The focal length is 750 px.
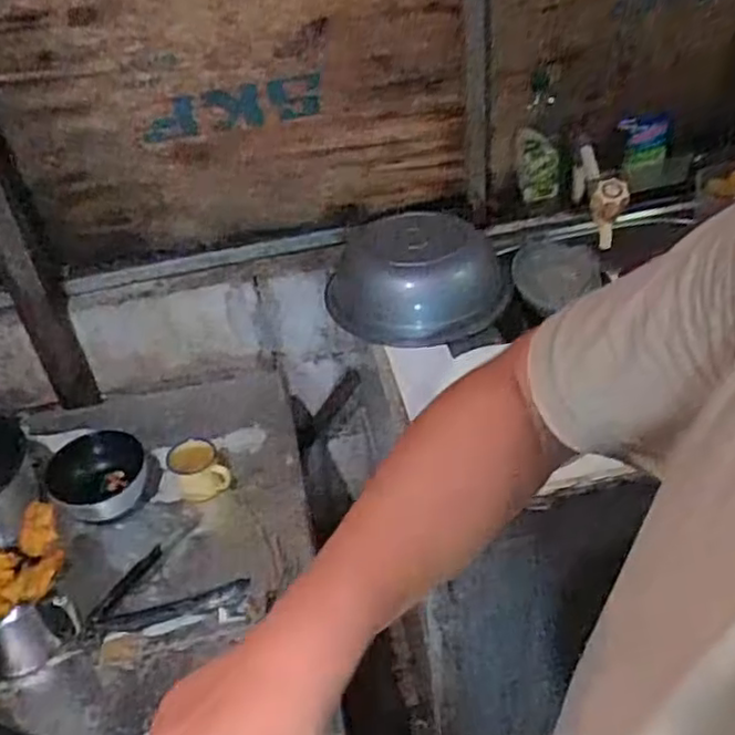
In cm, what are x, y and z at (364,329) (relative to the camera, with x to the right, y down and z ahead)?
(-0.4, -6.0, 117.3)

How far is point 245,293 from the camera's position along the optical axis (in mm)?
1427

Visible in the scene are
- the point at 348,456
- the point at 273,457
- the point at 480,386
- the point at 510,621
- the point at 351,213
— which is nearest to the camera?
the point at 480,386

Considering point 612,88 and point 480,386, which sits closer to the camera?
point 480,386

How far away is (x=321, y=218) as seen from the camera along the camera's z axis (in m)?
1.44

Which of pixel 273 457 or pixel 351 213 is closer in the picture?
pixel 273 457

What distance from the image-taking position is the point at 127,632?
38.93 inches

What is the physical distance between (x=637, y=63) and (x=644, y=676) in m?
1.28

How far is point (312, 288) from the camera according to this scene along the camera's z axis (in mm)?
1428

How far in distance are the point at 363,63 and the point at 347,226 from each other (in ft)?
1.02

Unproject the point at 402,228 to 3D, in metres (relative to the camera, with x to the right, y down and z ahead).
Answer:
(0.059, -0.237, 1.280)

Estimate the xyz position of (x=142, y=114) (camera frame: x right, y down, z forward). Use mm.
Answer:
(-368, -413, 1225)

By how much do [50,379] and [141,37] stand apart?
2.170 ft

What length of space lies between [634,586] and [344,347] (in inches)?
46.64

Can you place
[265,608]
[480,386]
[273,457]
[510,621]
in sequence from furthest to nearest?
[273,457] > [510,621] > [265,608] > [480,386]

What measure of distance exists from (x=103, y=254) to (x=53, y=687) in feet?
2.50

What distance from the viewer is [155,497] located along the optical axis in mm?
1193

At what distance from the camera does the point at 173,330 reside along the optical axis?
1.46m

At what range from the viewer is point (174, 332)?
1.47 meters

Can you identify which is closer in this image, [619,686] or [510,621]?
[619,686]

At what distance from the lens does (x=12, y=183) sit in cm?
124.7

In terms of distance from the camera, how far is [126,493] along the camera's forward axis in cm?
113.7

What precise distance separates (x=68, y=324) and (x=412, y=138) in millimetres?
733
